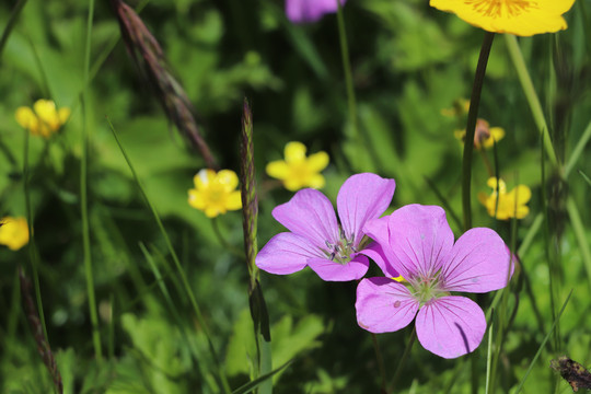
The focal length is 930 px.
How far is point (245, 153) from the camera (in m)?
0.178
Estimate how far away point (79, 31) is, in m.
0.360
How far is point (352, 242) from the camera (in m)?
0.204
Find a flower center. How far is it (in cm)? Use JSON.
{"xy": [340, 250], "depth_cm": 20.4}
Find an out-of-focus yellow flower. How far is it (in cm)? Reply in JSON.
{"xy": [299, 167], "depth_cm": 30.1}
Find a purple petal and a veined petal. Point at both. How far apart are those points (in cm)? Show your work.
Purple petal: at (477, 263), depth ≈ 19.2 cm
Veined petal: at (419, 240), depth ≈ 19.6 cm
Gap across the image ≈ 1.2 cm
Depth gap = 19.6 - 19.2 = 0.4 cm
Straight-line distance = sqrt(gap across the image^2 + depth gap^2) = sqrt(1.2^2 + 0.4^2) = 1.3 cm
